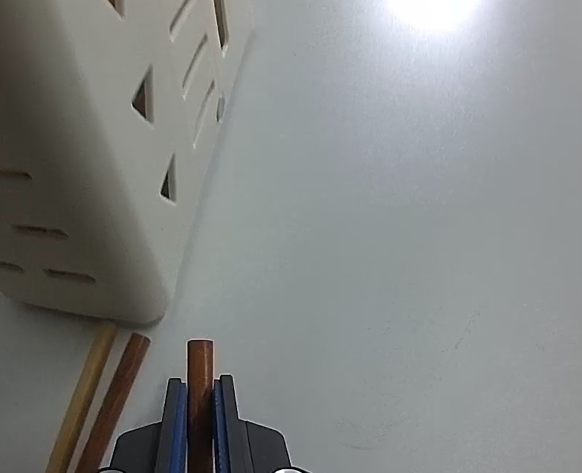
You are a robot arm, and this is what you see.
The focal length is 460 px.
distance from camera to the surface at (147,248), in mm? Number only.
126
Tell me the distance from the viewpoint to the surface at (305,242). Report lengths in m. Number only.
0.169
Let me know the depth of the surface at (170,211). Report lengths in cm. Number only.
14.3
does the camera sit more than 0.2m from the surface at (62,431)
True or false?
false
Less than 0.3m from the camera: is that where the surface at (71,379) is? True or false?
true
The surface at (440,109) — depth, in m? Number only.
0.212
